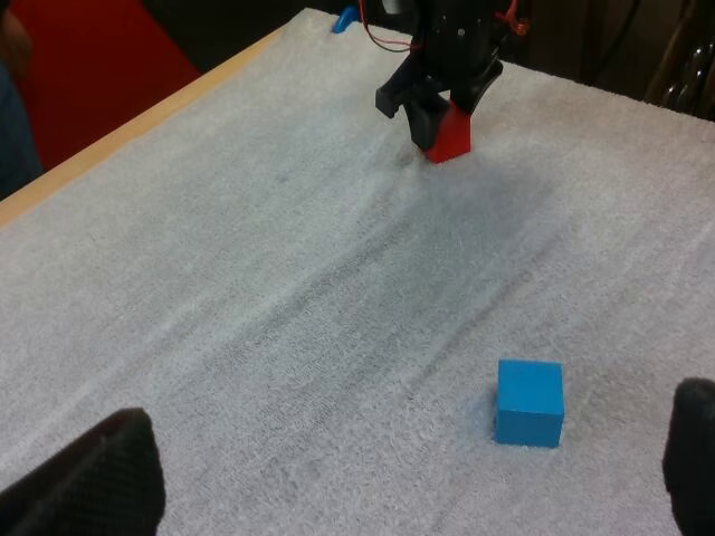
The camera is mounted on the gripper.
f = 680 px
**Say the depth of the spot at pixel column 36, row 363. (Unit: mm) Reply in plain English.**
The z-distance from the camera to the spot at pixel column 36, row 363 is 533 millimeters.

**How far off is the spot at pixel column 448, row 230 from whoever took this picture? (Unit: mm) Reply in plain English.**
Relative to the camera, the spot at pixel column 448, row 230 sits at a depth of 585 millimeters.

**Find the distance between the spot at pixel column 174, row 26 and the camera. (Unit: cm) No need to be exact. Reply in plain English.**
Relative to the camera, the spot at pixel column 174, row 26 sits at a depth of 110 centimeters.

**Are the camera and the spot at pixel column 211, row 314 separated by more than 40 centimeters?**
Yes.

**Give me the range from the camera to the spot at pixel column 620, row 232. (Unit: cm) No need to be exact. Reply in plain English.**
Relative to the camera, the spot at pixel column 620, row 232 sits at a depth of 56 centimeters.

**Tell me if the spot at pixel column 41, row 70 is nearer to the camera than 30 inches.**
No.

